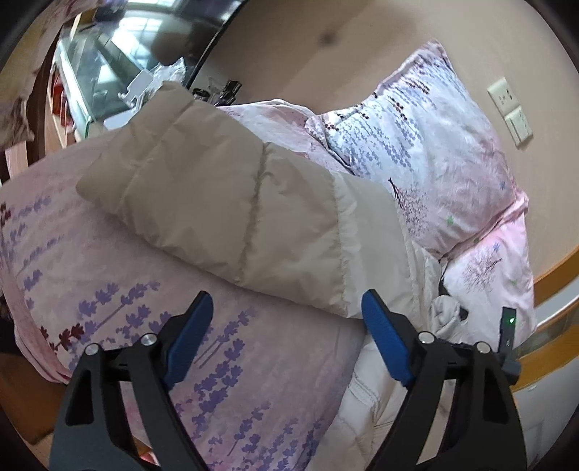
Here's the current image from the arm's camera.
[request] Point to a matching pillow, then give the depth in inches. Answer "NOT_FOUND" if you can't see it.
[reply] (417,145), 14.2 inches
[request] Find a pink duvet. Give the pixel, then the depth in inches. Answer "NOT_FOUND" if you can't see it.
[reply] (108,271), 3.9 inches
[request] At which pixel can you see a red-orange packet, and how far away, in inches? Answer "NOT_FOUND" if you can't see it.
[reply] NOT_FOUND
